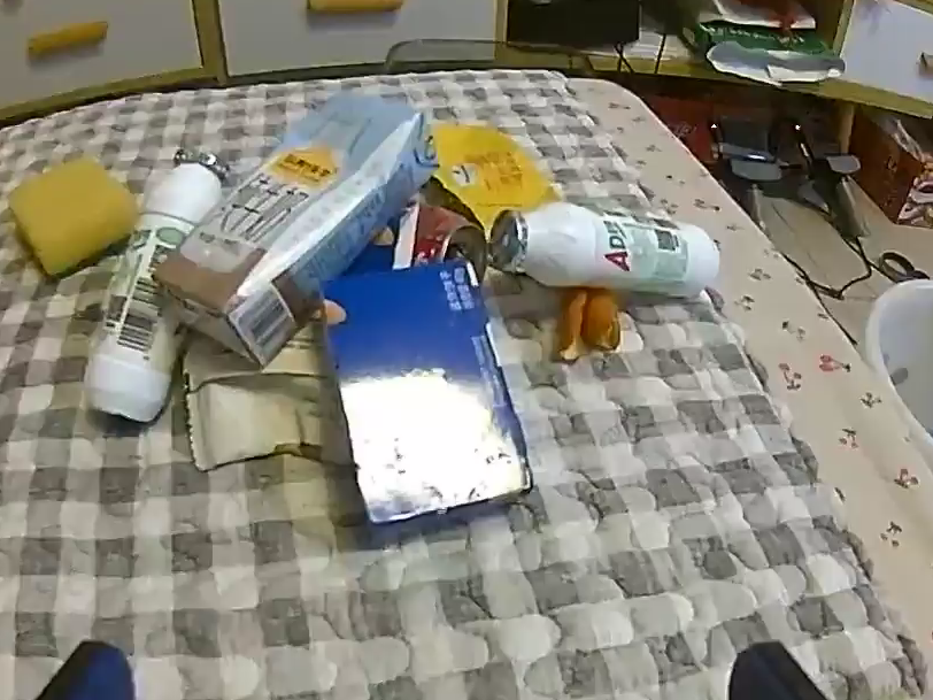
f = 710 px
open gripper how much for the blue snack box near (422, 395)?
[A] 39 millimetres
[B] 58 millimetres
[B] 58 millimetres

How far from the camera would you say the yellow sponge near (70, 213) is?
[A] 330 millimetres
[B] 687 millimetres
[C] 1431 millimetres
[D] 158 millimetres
[A] 330 millimetres

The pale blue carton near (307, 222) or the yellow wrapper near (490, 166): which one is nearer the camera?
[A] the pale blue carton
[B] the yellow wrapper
[A] the pale blue carton

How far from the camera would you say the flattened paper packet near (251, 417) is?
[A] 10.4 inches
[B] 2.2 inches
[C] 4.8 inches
[A] 10.4 inches

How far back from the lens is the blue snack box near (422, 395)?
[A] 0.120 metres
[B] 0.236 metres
[B] 0.236 metres

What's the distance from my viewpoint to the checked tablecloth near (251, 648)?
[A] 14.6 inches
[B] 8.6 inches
[B] 8.6 inches

